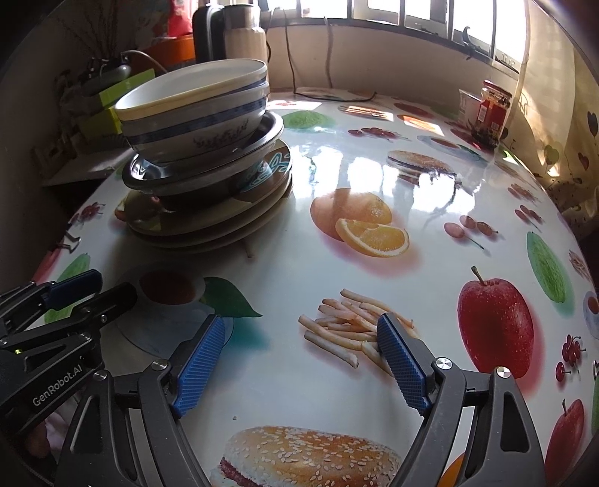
Estimate the distance between the camera and the spot at (406, 155). Give it in cm. A rough figure will do.
Answer: Around 24 cm.
Given the spot at (170, 245) and the spot at (443, 188), return the one closer to the camera.
Answer: The spot at (170, 245).
How far off is the spot at (406, 155) from the spot at (443, 188)? Give it in cm. A rough figure will do.
Answer: Around 7 cm.
